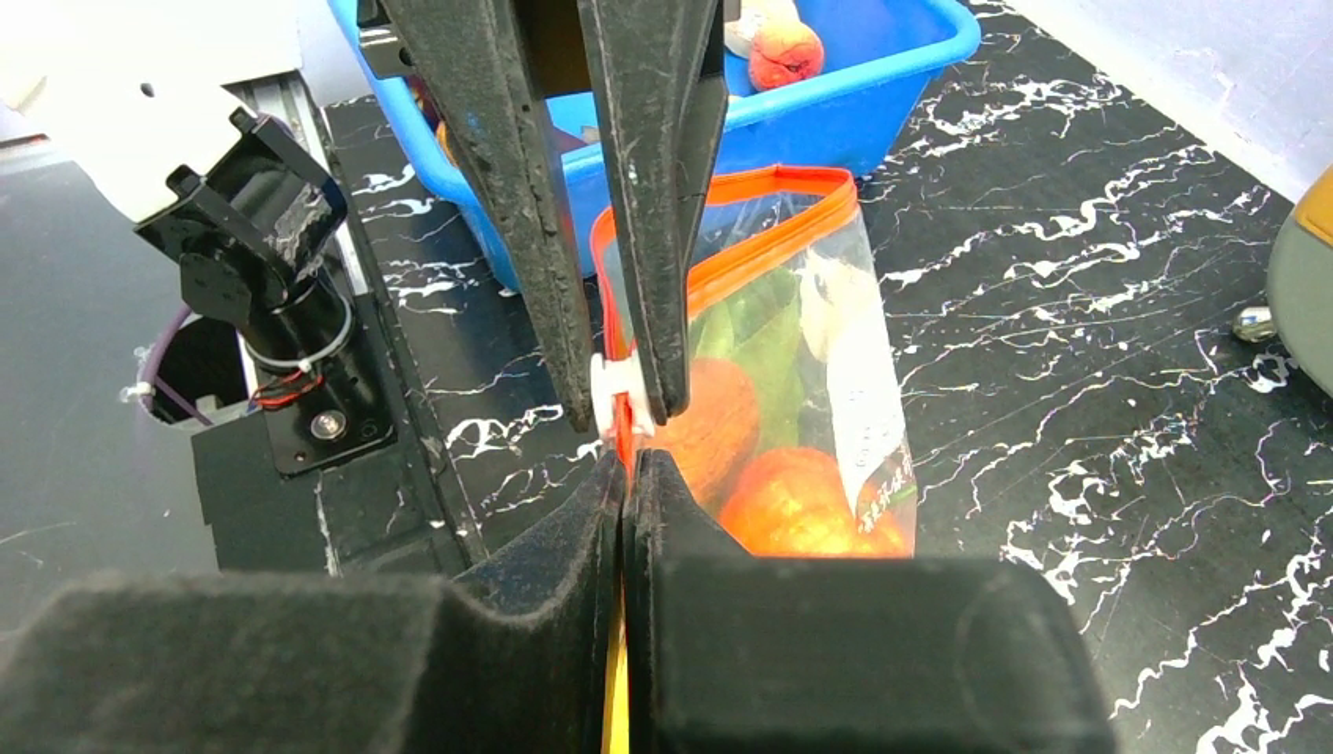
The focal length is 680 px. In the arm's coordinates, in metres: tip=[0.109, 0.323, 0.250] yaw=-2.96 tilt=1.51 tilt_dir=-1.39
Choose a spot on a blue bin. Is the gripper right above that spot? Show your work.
Blue bin: at (826, 121)
Where the gripper would land: (629, 462)
Offset right in the image ≈ 0.121 m
Offset up in the image ≈ 0.334 m
Image right, in the arm's axes = (cos(yaw), sin(yaw)) = (cos(-2.96), sin(-2.96)) = (-0.984, -0.181)
Image up, in the arm's axes = (-sin(yaw), cos(yaw)) = (0.181, -0.984)
Move = offset right · image right + offset up · image up = 0.121 · (-0.984, -0.181) + 0.334 · (0.181, -0.984) = (-0.059, -0.351) m
Goal = tip + move = (0.109, 0.323) + (-0.059, -0.351) = (0.050, -0.028) m
Length of the move = √((-0.059)² + (-0.351)²) = 0.356 m
Lined up (within 0.02 m)? 0.356 ≥ 0.02, so no
